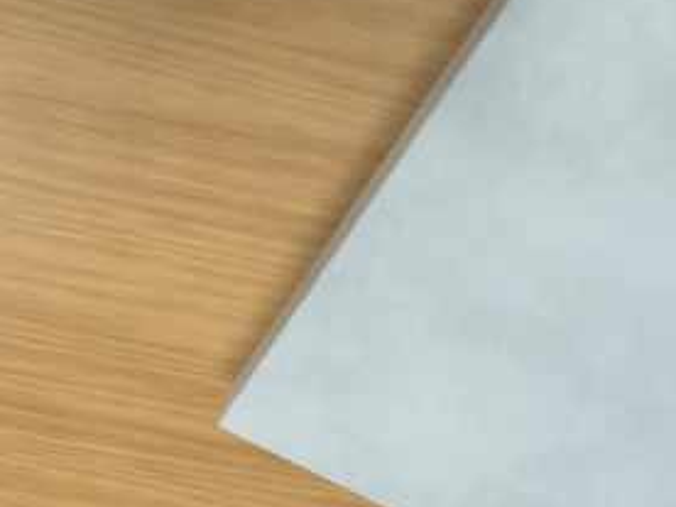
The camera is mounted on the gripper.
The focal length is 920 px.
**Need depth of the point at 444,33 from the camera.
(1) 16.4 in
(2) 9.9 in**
(2) 9.9 in

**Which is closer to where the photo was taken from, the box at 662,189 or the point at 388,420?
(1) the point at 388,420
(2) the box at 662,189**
(2) the box at 662,189

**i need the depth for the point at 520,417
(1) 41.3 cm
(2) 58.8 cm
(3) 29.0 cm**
(3) 29.0 cm

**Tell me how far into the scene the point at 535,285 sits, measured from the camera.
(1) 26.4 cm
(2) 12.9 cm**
(1) 26.4 cm

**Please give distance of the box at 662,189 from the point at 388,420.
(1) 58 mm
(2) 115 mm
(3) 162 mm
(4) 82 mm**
(2) 115 mm

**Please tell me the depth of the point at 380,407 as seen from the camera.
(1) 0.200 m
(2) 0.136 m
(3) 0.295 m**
(3) 0.295 m

